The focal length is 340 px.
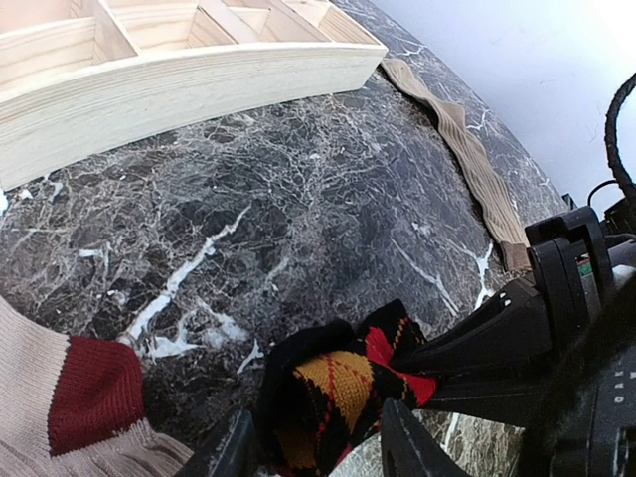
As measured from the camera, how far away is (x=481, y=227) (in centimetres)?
29.1

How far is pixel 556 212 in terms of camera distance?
0.44m

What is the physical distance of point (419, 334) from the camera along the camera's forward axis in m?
0.17

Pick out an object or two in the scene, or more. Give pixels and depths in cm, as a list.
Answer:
- table (298, 199): 20.3 cm
- argyle sock (333, 393): 10.9 cm
- tan ribbed sock (467, 149): 35.5 cm
- striped sock (89, 407): 8.9 cm
- wooden tray (179, 84): 15.8 cm

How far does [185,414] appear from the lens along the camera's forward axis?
4.63 inches

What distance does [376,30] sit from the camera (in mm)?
471

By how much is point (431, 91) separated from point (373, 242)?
320 mm

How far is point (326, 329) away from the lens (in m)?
0.14

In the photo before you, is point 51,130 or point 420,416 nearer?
point 51,130

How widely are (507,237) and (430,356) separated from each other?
23.1 centimetres

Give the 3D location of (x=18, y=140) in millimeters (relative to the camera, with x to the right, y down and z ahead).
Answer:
(-129, -44, 108)

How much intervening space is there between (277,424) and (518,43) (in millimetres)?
729

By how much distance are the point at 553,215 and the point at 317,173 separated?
1.381 feet

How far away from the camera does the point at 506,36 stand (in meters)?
0.51

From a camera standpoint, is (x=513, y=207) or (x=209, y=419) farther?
(x=513, y=207)

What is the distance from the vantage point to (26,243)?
11.6 centimetres

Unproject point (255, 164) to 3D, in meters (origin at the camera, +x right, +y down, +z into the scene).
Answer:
(-0.032, -0.045, 0.202)
